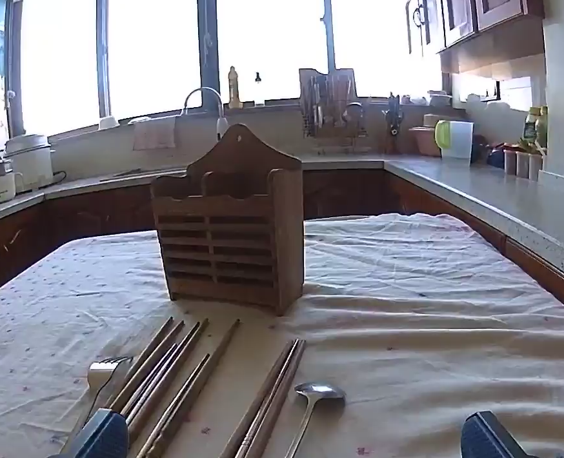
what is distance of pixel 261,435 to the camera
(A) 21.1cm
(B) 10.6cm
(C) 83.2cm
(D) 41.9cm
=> (A)
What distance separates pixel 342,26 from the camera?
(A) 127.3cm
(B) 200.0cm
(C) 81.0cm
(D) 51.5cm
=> (B)
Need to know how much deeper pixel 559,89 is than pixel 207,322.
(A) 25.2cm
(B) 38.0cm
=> (B)
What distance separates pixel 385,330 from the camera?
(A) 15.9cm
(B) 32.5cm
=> (B)
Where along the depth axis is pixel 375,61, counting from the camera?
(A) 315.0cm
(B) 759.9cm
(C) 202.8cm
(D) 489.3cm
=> (C)
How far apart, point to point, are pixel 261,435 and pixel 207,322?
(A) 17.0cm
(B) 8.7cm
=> (A)
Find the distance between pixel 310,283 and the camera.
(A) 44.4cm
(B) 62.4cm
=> (A)
